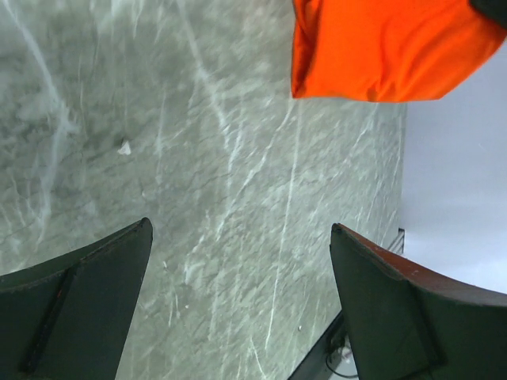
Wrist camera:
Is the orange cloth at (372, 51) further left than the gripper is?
no

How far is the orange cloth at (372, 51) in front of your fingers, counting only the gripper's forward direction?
Estimated 10.5 inches.

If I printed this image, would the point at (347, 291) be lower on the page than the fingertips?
Yes.

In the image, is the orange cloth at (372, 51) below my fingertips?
No.

